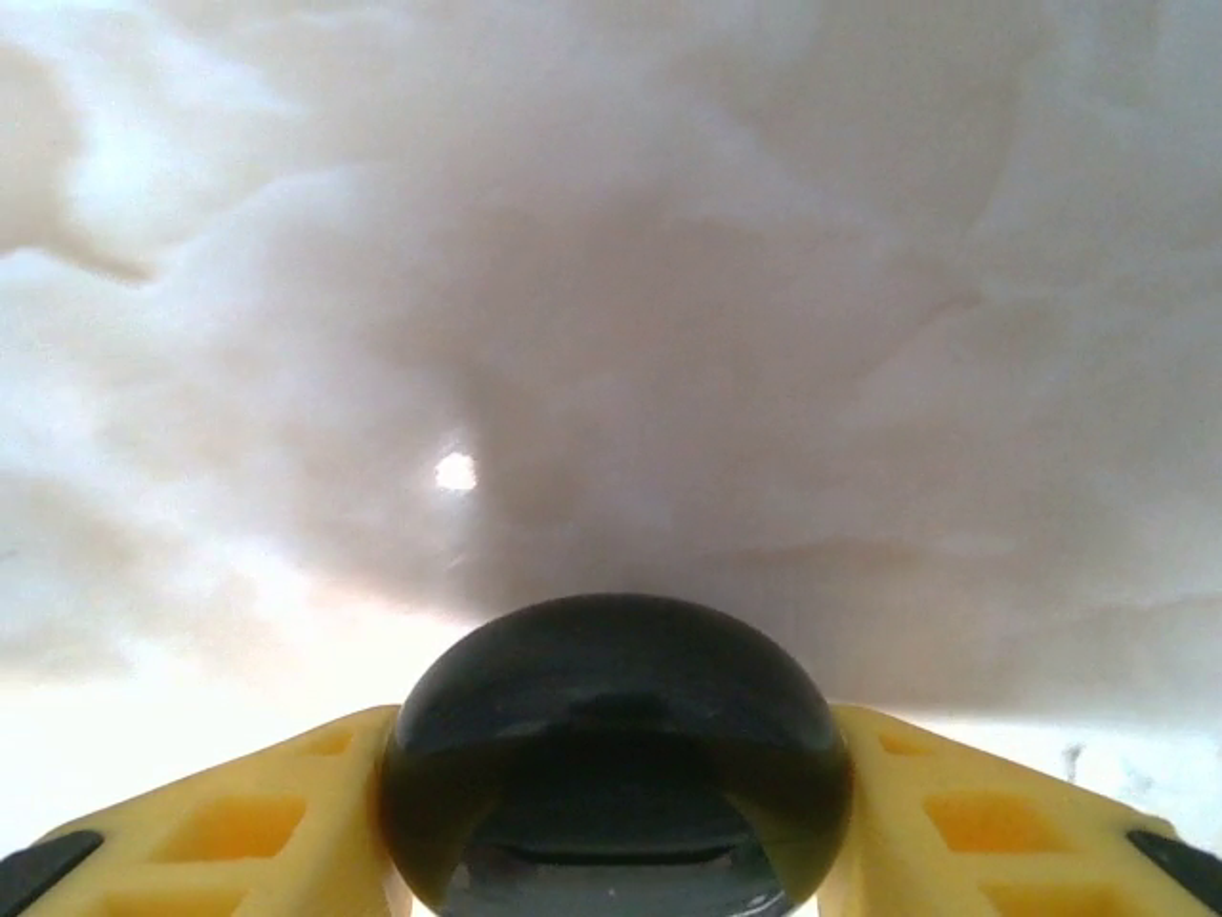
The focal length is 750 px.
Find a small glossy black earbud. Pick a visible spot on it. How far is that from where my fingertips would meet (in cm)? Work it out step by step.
Where the fingertips would meet: pixel (616, 750), depth: about 9.3 cm
Small glossy black earbud: pixel (608, 755), depth: about 7.0 cm
Forward = object depth - fingertip depth = 7.0 - 9.3 = -2.3 cm
Right of the fingertips: about -0.1 cm
Down from the fingertips: about -0.8 cm
Total distance = sqrt(forward^2 + right^2 + down^2) = sqrt((-2.3)^2 + (-0.1)^2 + (-0.8)^2) = 2.4 cm
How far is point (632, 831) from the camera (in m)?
0.073
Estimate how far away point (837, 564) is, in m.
0.090
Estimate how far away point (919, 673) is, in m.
0.095
